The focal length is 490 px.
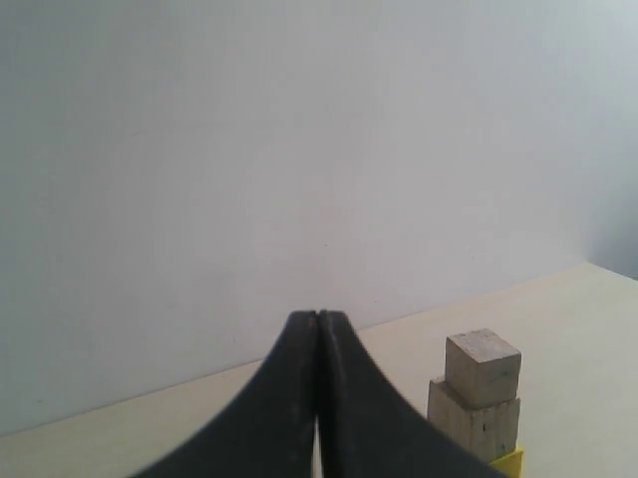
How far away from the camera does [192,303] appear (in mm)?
669

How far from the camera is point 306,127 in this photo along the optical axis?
0.67m

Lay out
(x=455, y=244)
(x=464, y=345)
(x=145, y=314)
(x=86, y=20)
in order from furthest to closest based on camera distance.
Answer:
1. (x=455, y=244)
2. (x=145, y=314)
3. (x=86, y=20)
4. (x=464, y=345)

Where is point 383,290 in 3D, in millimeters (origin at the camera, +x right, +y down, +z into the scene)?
(110, 122, 817)

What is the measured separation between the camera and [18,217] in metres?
0.55

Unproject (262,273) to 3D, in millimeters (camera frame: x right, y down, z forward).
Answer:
(-78, 81, 703)

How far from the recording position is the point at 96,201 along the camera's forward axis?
22.73 inches

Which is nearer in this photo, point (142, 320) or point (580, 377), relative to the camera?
point (142, 320)

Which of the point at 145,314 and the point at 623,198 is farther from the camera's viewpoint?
the point at 623,198

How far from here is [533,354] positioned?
748 millimetres

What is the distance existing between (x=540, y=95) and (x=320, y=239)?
1.519ft

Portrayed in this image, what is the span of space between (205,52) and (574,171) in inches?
28.71

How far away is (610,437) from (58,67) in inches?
29.64

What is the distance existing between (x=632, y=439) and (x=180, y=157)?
0.64 meters

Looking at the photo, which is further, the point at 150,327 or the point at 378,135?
the point at 378,135

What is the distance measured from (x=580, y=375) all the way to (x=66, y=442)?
68.2 cm

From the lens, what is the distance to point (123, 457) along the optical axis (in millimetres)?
572

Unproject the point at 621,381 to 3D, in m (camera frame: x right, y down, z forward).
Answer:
(0.420, 0.228, 0.684)

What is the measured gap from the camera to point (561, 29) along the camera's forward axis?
823mm

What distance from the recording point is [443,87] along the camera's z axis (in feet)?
2.46

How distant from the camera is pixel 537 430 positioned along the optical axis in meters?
0.60

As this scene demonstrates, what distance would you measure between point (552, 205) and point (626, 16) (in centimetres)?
35.8

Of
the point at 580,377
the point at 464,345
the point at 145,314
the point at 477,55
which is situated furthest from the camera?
the point at 477,55
